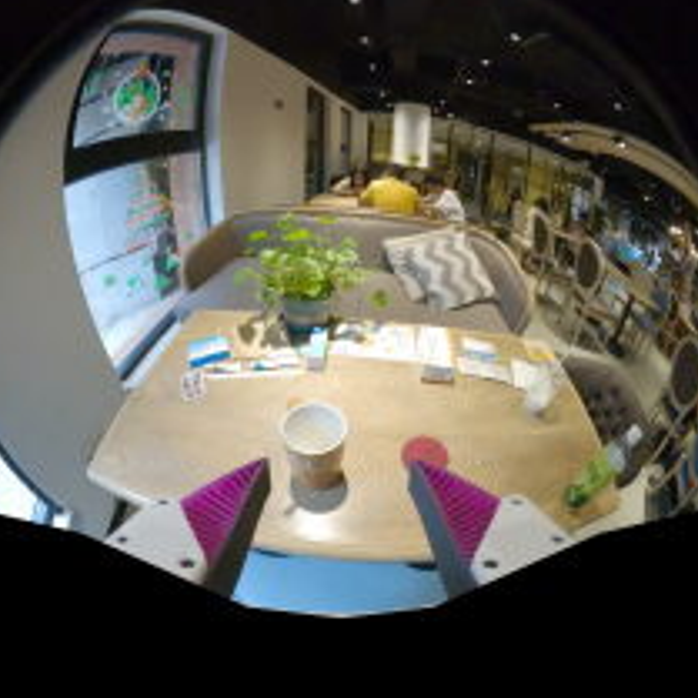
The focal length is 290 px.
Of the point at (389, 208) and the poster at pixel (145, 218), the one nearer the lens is the poster at pixel (145, 218).
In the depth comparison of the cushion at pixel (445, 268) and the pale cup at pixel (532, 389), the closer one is the pale cup.
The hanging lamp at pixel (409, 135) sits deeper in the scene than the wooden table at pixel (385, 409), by 3.39 m.
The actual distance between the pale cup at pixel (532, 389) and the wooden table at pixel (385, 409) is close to 0.35 m.
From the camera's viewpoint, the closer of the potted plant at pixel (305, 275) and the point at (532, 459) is the point at (532, 459).
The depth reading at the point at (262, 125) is 1.82 m.
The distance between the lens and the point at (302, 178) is 3.15 m.
